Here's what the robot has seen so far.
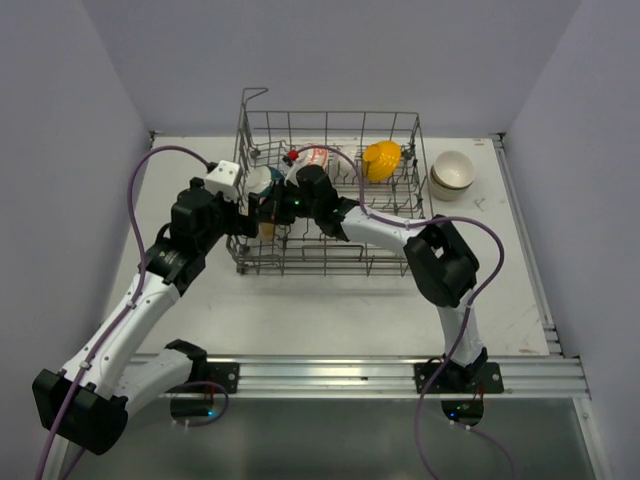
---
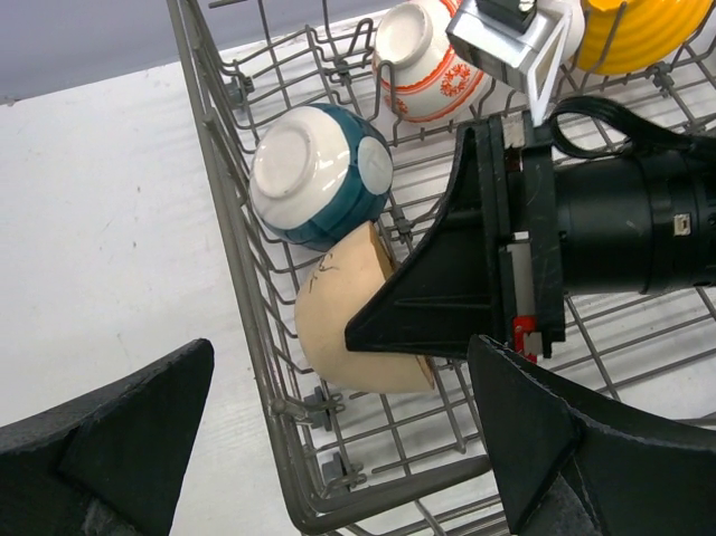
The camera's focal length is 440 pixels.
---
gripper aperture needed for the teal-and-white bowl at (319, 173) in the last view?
It's about 10.0 cm across.

